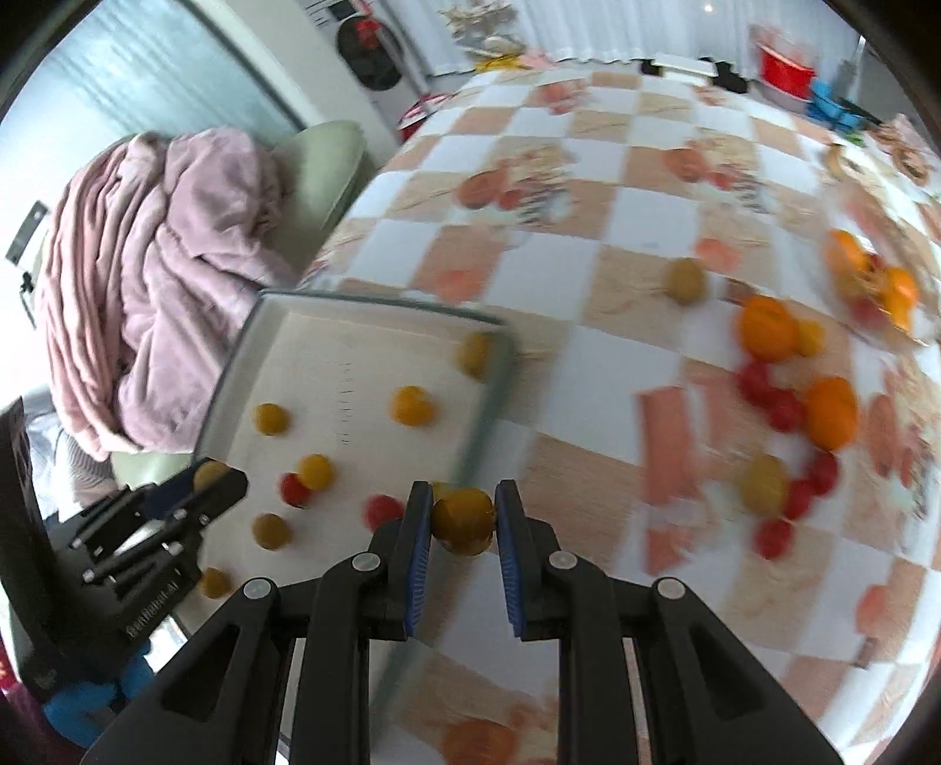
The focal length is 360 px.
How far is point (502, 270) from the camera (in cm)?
22.7
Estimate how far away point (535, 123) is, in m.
0.277
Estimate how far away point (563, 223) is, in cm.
22.4
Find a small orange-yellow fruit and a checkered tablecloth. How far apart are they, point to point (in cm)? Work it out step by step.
Small orange-yellow fruit: at (465, 518), depth ≈ 11.1 cm
Checkered tablecloth: at (589, 195), depth ≈ 22.5 cm
Gap across the image ≈ 21.1 cm
Depth gap = 22.5 - 11.1 = 11.4 cm
Distance = sqrt(gap across the image^2 + depth gap^2) = sqrt(21.1^2 + 11.4^2) = 24.0 cm
